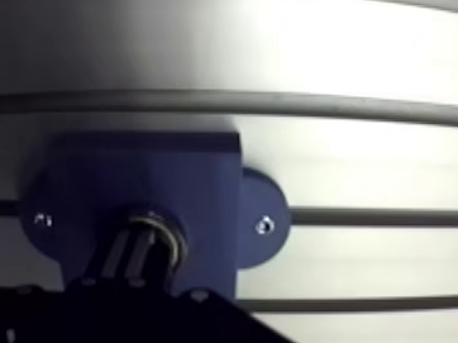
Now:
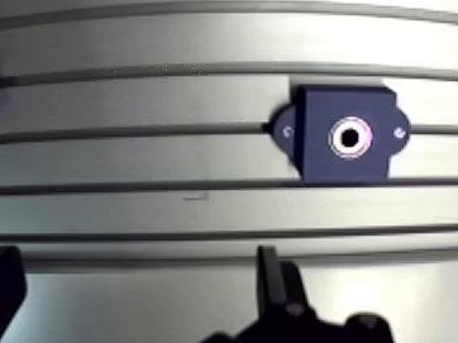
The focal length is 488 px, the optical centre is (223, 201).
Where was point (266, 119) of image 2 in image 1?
[13, 195]
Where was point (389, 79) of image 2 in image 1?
[249, 119]
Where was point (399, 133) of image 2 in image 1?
[265, 227]
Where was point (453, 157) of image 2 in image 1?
[388, 265]
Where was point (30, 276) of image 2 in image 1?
out of view
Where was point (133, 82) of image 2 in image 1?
out of view
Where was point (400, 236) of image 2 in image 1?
out of view
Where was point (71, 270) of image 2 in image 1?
out of view
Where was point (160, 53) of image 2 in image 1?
out of view
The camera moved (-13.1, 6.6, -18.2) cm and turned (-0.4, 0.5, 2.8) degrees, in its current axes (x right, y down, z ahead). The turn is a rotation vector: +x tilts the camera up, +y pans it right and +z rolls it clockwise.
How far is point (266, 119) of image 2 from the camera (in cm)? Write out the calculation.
In image 1: (13, 195)
Lens distortion: too large to triangulate
Depth ~ 38.9 cm
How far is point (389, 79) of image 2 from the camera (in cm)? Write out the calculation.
In image 1: (249, 119)
Lens distortion: too large to triangulate
Depth ~ 37.7 cm
